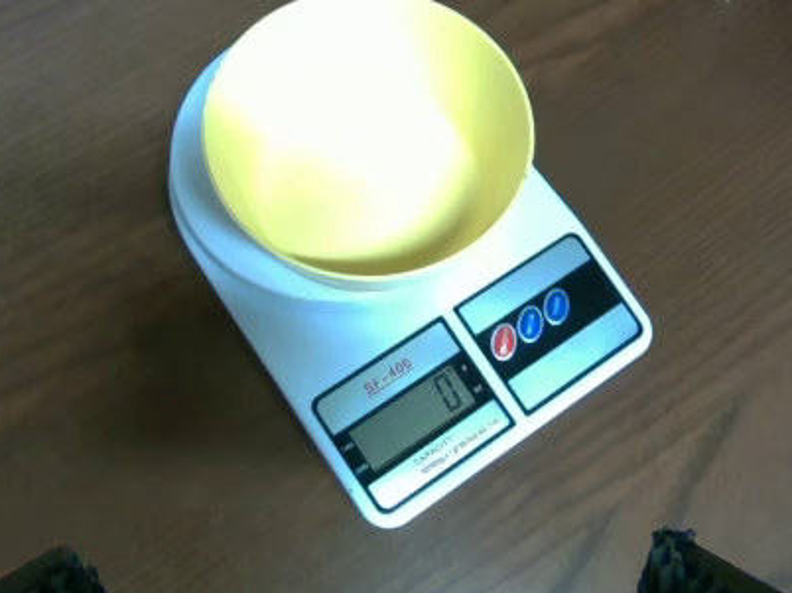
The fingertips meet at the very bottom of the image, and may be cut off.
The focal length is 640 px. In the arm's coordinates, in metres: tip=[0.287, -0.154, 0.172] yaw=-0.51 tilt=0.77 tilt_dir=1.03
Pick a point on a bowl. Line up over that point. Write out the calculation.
Bowl: pixel (387, 197)
Going straight down, the gripper lands at: (356, 569)
Error right in the image ≈ 0.010 m
Error up in the image ≈ 0.148 m
Image right, in the arm's axes = (cos(yaw), sin(yaw)) = (cos(-0.51), sin(-0.51)) = (0.873, -0.488)
Image up, in the arm's axes = (-sin(yaw), cos(yaw)) = (0.488, 0.873)
Move = error right · image right + error up · image up = 0.010 · (0.873, -0.488) + 0.148 · (0.488, 0.873) = (0.081, 0.124) m
Target = tip + move = (0.287, -0.154) + (0.081, 0.124) = (0.368, -0.030) m
Length of the move = √(0.081² + 0.124²) = 0.148 m
Lined up to begin with (within 0.02 m)? 0.148 ≥ 0.02, so no
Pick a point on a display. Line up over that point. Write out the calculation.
Display: pixel (422, 400)
Going straight down, the gripper lands at: (356, 569)
Error right in the image ≈ 0.026 m
Error up in the image ≈ 0.067 m
Image right, in the arm's axes = (cos(yaw), sin(yaw)) = (cos(-0.51), sin(-0.51)) = (0.873, -0.488)
Image up, in the arm's axes = (-sin(yaw), cos(yaw)) = (0.488, 0.873)
Move = error right · image right + error up · image up = 0.026 · (0.873, -0.488) + 0.067 · (0.488, 0.873) = (0.055, 0.046) m
Target = tip + move = (0.287, -0.154) + (0.055, 0.046) = (0.342, -0.108) m
Length of the move = √(0.055² + 0.046²) = 0.072 m
Lined up to begin with (within 0.02 m)? 0.072 ≥ 0.02, so no
